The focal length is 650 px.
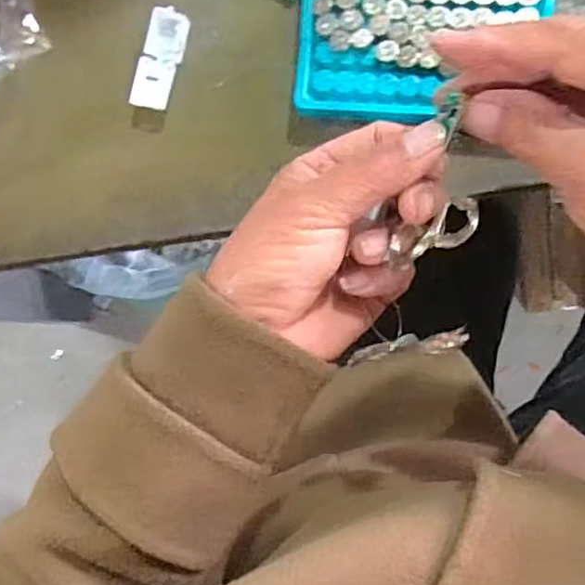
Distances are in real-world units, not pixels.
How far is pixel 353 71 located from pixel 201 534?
0.815 ft

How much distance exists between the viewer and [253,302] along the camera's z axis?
0.830 ft

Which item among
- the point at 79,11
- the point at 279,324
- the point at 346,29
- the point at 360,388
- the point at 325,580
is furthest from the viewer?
the point at 360,388

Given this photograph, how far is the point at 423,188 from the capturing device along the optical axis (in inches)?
9.79

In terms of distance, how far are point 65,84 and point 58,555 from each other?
263 millimetres

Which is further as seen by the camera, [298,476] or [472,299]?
[472,299]

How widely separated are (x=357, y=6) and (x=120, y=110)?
0.475ft

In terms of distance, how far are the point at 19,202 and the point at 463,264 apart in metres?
0.335

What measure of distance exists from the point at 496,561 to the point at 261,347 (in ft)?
0.393

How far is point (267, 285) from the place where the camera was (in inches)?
9.91

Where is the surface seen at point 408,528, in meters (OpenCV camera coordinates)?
(0.042, 0.086, 0.227)

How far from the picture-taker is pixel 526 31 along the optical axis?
22.0 cm

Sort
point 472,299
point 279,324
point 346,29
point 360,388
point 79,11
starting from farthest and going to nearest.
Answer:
point 472,299 > point 360,388 > point 79,11 > point 346,29 > point 279,324

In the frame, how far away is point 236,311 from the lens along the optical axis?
0.251 metres

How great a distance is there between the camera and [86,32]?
15.51 inches

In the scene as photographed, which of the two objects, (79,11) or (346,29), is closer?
(346,29)

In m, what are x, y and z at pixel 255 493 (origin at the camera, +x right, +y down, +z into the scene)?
(-0.016, 0.088, 0.277)

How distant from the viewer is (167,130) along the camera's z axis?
0.386m

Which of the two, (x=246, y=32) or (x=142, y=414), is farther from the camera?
(x=246, y=32)

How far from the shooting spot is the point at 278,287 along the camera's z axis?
0.251 meters

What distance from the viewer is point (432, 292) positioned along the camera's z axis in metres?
0.547

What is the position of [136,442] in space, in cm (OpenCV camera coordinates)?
(-6.1, 6.0, 25.7)

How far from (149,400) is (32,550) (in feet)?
0.265
